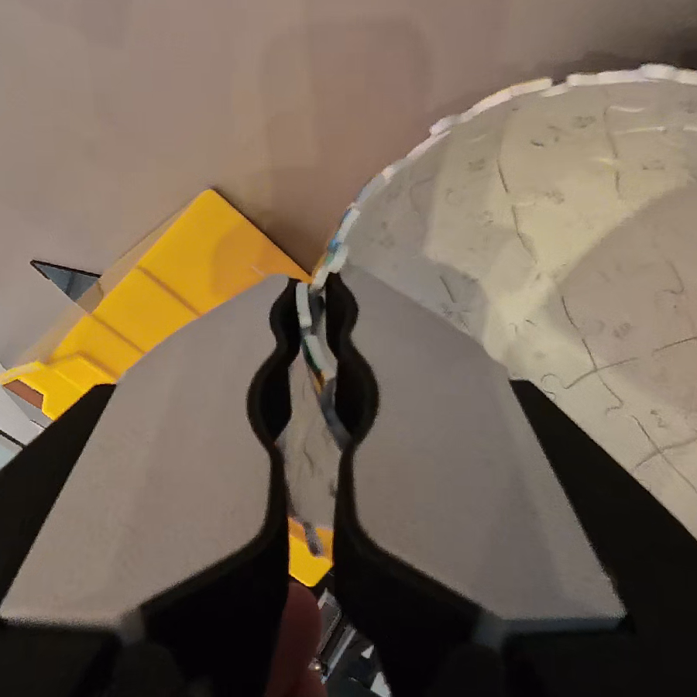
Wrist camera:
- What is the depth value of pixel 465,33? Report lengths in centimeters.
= 14.6
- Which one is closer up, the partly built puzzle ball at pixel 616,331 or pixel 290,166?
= partly built puzzle ball at pixel 616,331
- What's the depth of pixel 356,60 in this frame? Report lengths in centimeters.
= 16.8
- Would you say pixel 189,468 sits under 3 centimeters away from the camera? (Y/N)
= N
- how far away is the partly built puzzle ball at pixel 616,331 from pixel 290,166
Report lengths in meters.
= 0.122
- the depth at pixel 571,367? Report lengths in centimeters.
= 18.2
